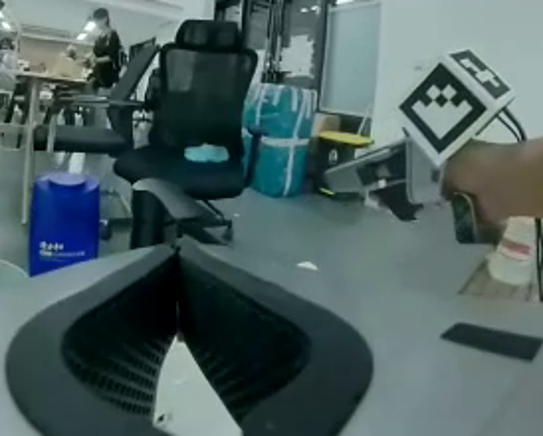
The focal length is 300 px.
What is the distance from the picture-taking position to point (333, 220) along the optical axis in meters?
2.240

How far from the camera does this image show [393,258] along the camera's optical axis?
1.834m

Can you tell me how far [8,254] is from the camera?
3.055 feet

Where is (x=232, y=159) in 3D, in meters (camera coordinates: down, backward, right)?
(-0.247, -1.293, -0.161)

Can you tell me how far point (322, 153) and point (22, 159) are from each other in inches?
100.14

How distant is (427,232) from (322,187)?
909mm

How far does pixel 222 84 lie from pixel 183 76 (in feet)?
0.673

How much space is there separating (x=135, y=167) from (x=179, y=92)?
0.540 meters

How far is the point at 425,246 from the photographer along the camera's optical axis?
2.079 meters

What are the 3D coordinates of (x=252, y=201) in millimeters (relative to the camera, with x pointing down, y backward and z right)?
(-120, -2271, -134)

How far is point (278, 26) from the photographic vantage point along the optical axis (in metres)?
3.522

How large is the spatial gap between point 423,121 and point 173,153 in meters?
1.164

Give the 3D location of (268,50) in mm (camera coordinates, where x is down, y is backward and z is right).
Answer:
(-2227, -3707, 65)

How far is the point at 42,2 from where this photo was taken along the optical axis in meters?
3.177

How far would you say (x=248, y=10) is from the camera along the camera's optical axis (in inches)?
151.53

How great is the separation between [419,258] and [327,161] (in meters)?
1.103

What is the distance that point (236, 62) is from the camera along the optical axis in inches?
51.58

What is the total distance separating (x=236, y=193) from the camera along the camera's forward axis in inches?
42.91
